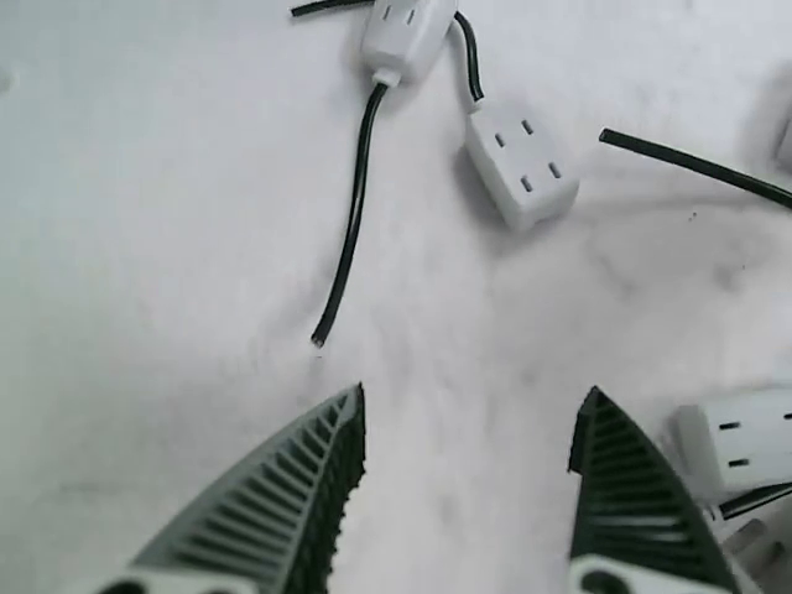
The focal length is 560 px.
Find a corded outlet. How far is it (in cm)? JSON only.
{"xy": [532, 182], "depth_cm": 21.6}
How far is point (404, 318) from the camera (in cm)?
23.2
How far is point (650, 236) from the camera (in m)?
0.225
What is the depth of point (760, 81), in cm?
23.1
